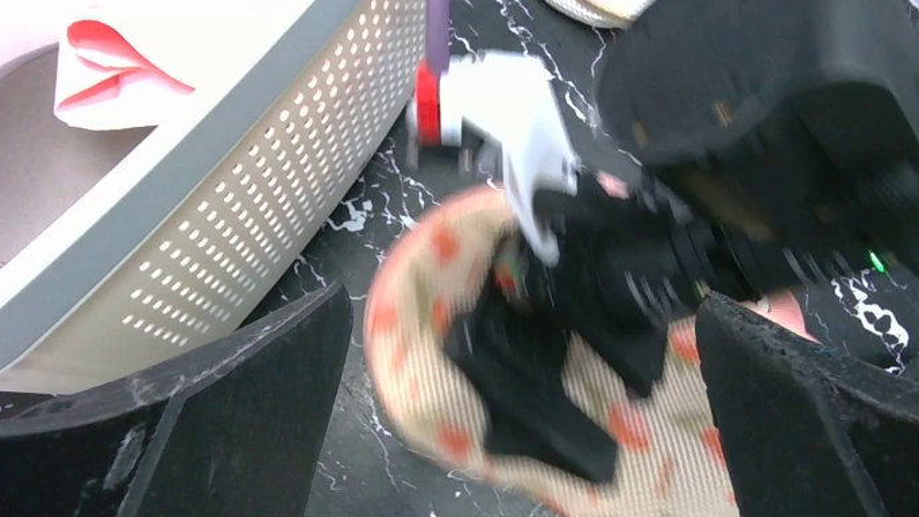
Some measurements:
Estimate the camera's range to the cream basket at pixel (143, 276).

~224 mm.

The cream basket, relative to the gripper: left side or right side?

Left.

